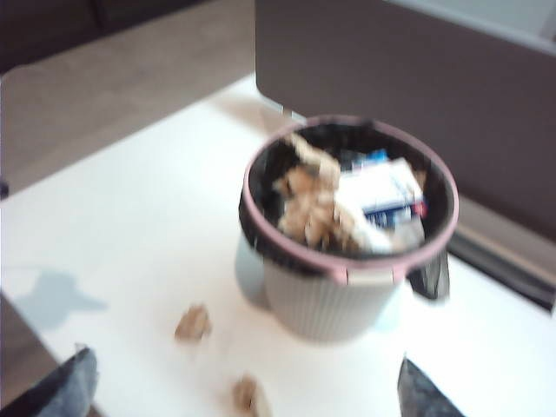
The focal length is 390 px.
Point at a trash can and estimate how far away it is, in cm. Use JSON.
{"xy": [327, 294], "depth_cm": 45.5}
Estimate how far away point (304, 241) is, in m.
0.414
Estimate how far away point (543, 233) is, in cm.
69.7
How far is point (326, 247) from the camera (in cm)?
41.3
